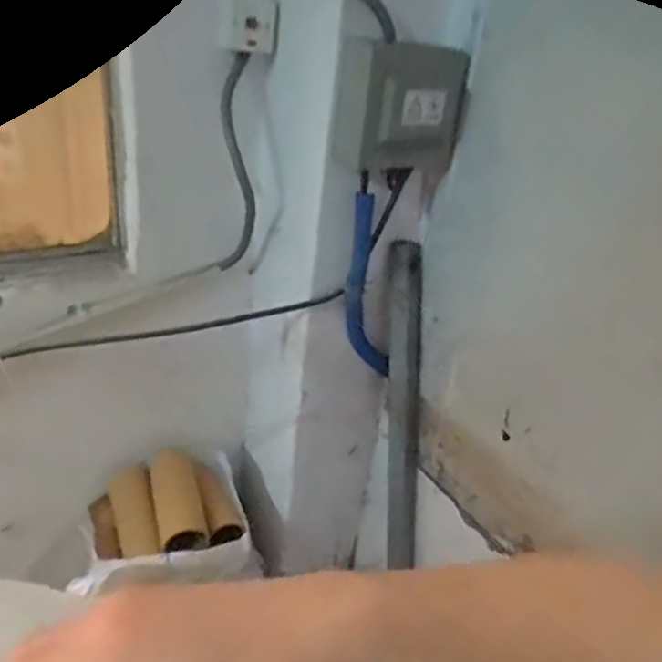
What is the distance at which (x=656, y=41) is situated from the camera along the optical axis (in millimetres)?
460

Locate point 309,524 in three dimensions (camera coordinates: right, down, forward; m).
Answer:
(-0.047, 0.422, 1.410)

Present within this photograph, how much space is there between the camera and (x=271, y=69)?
3.696ft

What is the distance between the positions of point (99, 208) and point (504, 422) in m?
0.925

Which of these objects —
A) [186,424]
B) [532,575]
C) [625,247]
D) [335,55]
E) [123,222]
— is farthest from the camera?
[186,424]

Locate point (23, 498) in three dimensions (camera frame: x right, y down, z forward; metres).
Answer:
(-0.579, 0.315, 1.218)

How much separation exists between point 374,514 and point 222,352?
1.602 ft

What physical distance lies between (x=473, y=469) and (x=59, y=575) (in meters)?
0.834

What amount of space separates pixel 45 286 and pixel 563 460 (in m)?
0.931

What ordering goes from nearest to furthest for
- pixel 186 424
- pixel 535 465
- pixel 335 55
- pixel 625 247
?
pixel 625 247
pixel 335 55
pixel 535 465
pixel 186 424

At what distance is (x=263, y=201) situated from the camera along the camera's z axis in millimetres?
1246

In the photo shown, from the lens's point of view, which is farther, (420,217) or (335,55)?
(420,217)

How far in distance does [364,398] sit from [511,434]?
31.2 cm

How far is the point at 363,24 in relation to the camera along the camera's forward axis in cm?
91.2

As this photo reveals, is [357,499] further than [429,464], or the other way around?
[357,499]

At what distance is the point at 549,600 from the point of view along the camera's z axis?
0.322m

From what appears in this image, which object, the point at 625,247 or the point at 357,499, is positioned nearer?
the point at 625,247

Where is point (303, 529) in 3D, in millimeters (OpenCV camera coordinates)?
(-61, 433, 1414)

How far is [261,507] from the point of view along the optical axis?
4.696 ft

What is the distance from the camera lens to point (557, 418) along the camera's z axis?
1.014m

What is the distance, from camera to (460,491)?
1.219 meters

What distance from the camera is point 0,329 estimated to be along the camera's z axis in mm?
1120

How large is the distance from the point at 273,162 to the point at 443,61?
368 millimetres
